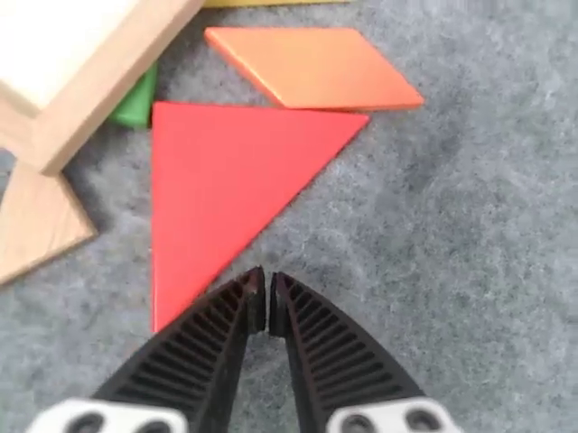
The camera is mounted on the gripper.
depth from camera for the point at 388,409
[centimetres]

7.3 cm

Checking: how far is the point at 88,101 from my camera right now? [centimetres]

11.1 cm

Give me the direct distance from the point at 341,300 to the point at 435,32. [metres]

0.104 m

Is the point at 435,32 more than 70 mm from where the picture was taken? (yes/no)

yes

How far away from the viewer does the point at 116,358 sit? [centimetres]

13.0 cm

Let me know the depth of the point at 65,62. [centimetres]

11.7 cm

